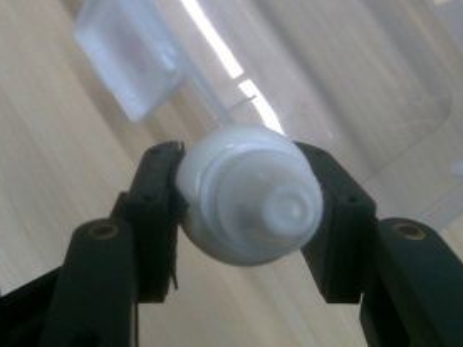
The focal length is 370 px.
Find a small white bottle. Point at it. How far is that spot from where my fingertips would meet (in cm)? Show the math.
Where the fingertips would meet: pixel (227, 173), depth ≈ 11.2 cm
Small white bottle: pixel (247, 183), depth ≈ 7.0 cm
Forward = object depth - fingertip depth = 7.0 - 11.2 = -4.2 cm
Right of the fingertips ≈ 0.0 cm
Down from the fingertips ≈ -0.1 cm
Straight-line distance = sqrt(forward^2 + right^2 + down^2) = sqrt((-4.2)^2 + 0.0^2 + (-0.1)^2) = 4.2 cm
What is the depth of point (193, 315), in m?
0.26
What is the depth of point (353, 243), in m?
0.07
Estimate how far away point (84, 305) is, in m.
0.05
